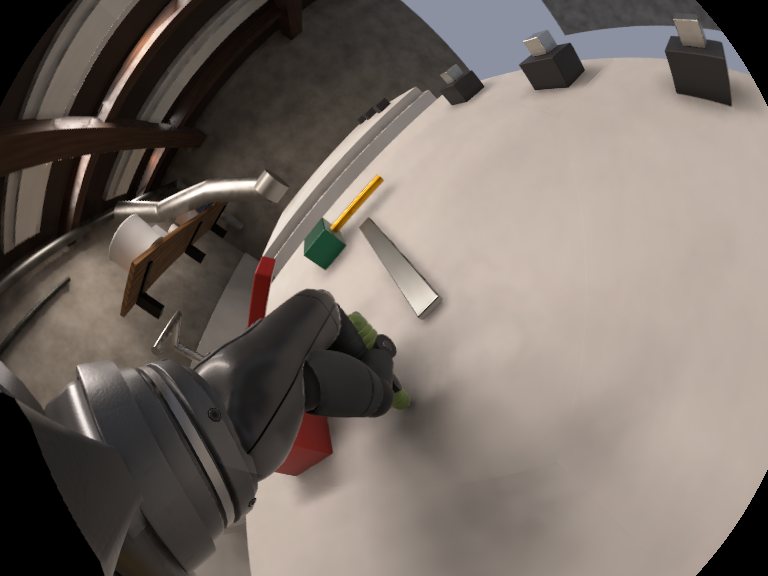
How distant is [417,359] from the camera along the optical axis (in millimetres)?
188

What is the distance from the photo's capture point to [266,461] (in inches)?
2.36

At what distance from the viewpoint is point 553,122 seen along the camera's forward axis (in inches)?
7.98

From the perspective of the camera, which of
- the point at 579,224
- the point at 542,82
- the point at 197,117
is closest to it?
the point at 579,224

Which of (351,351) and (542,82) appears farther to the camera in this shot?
(542,82)

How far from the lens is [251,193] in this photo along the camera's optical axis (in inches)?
56.49

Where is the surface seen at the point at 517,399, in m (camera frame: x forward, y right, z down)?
(0.117, 0.073, 0.061)

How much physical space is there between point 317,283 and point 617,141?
46.5 cm

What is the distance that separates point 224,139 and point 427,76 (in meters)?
2.64

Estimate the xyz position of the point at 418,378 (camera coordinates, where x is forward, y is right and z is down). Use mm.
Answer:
(177, 25, 66)

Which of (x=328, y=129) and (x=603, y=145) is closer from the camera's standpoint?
(x=603, y=145)

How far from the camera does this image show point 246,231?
9.488 feet

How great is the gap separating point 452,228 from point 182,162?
353.3cm

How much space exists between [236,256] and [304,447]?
3.22 meters

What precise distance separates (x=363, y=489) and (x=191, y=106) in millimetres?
2898

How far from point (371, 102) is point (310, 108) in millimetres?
735

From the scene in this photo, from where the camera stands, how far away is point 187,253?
1.87 m

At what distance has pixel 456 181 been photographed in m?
0.29

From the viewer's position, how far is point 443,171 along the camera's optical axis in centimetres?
32.6

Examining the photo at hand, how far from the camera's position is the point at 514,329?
142mm

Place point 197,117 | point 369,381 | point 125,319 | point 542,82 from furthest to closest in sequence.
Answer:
point 197,117, point 125,319, point 542,82, point 369,381

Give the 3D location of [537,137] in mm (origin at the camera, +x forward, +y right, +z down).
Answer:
(212, 169, -166)

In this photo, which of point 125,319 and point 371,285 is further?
point 125,319
